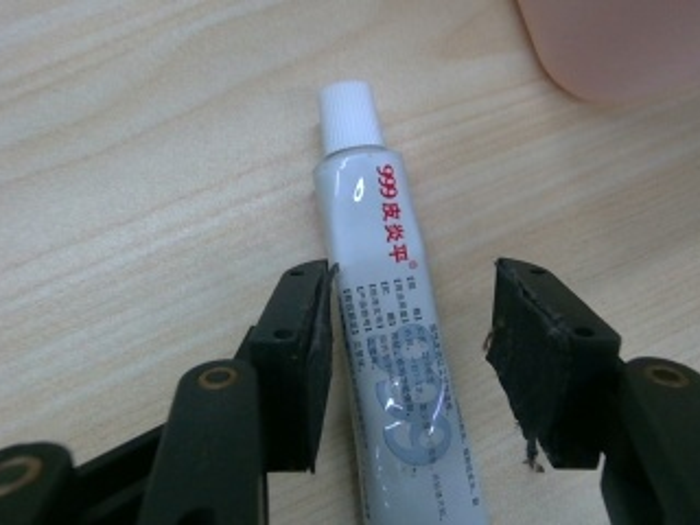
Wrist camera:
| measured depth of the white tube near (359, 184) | 11 centimetres |
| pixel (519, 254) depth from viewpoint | 13 centimetres |
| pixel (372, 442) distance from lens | 11 centimetres |
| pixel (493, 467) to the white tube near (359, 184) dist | 8 centimetres |
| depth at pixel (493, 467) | 12 centimetres |
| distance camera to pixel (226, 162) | 12 centimetres |
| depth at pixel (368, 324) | 11 centimetres |
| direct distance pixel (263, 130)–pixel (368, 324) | 6 centimetres |
